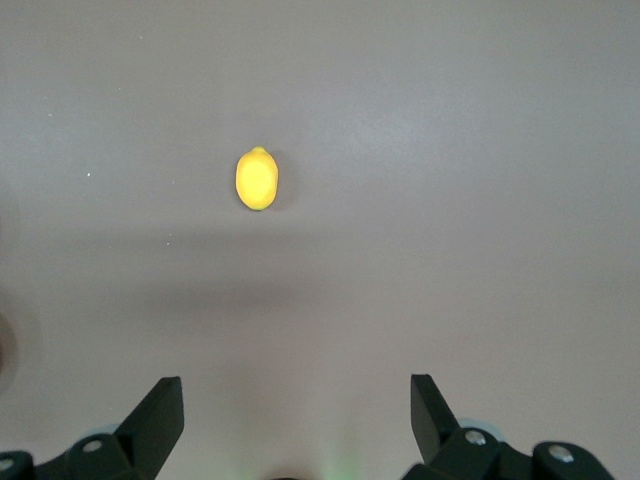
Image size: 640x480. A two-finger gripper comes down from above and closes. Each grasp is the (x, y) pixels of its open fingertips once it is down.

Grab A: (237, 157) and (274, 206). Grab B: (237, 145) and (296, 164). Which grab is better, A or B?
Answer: A

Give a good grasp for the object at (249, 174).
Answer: [[232, 177], [285, 180]]

